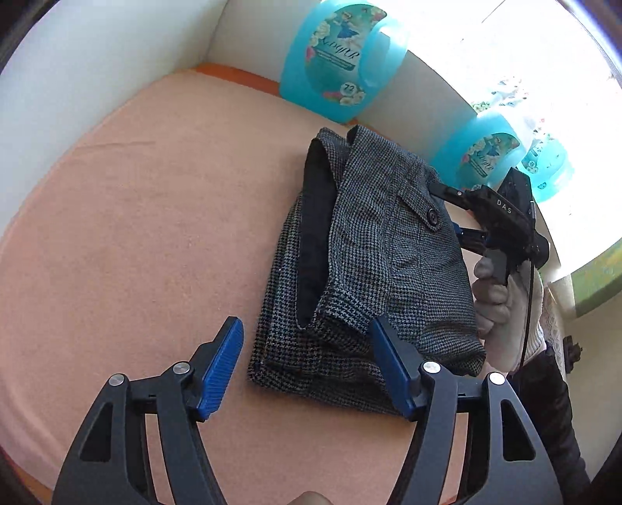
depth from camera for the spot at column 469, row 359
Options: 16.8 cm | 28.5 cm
16.8 cm
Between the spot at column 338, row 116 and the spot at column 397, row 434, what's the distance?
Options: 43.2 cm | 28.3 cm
43.2 cm
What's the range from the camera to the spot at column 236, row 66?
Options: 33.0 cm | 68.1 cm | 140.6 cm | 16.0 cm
33.0 cm
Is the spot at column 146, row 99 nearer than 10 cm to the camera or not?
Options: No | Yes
No
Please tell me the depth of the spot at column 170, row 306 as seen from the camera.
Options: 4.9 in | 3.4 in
4.9 in
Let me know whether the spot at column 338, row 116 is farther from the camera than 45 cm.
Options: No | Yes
No
